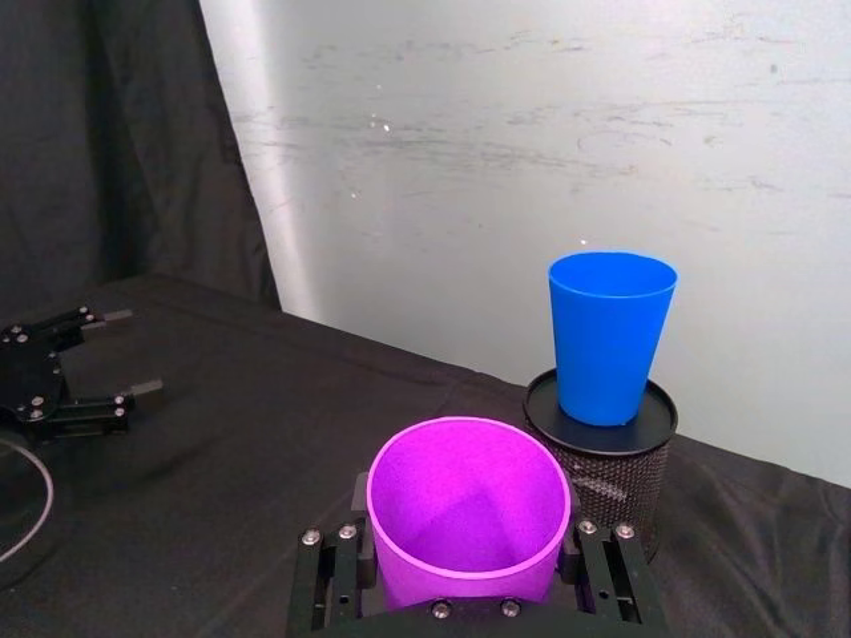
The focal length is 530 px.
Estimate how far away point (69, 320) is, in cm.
36.8
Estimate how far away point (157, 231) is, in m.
0.849
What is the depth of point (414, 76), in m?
0.739
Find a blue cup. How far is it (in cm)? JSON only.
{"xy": [609, 298], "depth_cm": 24.0}
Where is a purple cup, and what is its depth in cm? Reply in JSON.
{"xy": [468, 497], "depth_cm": 16.3}
